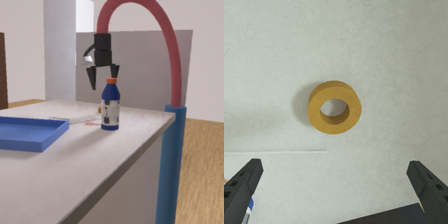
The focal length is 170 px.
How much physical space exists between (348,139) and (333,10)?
0.486 ft

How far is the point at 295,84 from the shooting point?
0.607 ft

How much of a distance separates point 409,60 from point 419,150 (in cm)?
13.4

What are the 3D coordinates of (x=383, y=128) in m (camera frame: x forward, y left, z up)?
(0.229, -0.061, -0.022)

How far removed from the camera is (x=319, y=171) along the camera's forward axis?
9.95 inches

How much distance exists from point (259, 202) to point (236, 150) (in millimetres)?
109

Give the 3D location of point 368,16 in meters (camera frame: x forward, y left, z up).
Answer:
(0.163, -0.030, 0.088)

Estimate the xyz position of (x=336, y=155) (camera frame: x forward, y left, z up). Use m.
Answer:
(0.242, -0.001, -0.060)

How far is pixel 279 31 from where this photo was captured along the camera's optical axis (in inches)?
6.24

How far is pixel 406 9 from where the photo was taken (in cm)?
16.5

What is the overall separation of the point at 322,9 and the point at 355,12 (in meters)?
0.03

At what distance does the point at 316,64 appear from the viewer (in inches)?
7.00

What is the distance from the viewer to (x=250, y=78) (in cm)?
17.6

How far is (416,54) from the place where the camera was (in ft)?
0.61

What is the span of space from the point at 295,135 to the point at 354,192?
0.480ft

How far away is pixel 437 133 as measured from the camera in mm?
244

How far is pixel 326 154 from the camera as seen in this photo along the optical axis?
239 millimetres
